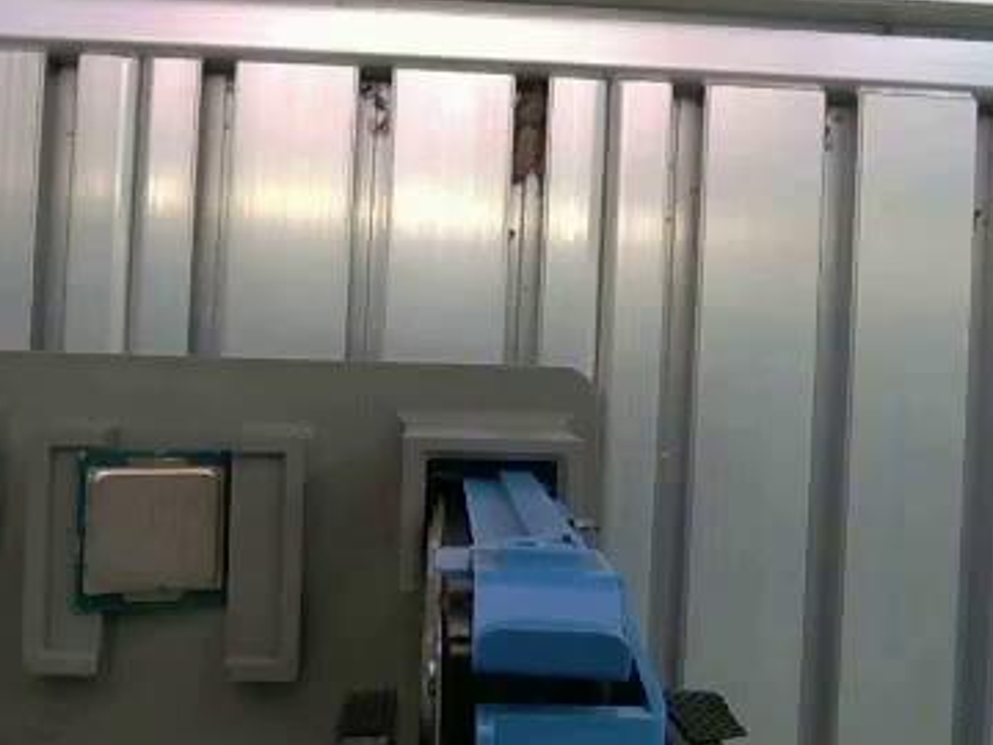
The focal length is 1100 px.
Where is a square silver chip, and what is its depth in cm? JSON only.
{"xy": [153, 511], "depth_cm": 25.7}
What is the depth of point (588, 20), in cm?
28.1
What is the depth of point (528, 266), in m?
0.283
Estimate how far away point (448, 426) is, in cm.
24.8
